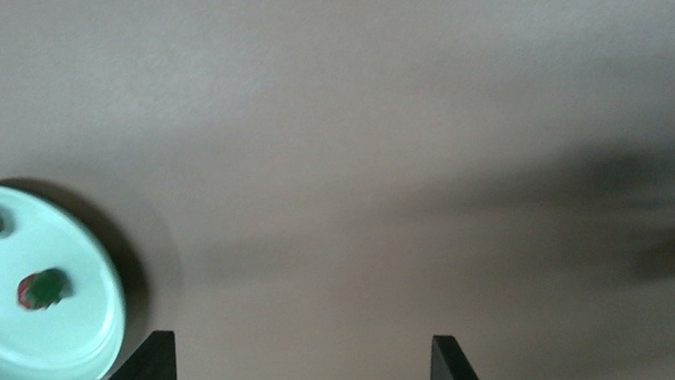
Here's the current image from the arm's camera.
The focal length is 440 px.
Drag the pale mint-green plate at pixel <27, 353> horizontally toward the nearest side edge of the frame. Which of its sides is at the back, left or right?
right
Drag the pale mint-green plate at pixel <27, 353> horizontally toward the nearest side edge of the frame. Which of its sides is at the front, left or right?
left
